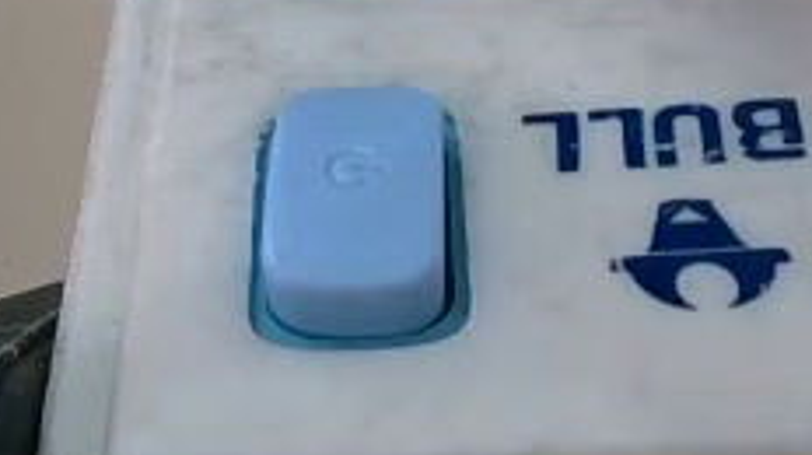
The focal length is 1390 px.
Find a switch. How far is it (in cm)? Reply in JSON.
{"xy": [355, 232], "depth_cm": 7.6}
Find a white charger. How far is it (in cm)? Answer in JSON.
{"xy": [540, 341], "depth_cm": 7.5}
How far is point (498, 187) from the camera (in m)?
0.082
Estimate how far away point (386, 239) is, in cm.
7.6
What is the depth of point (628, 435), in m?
0.071
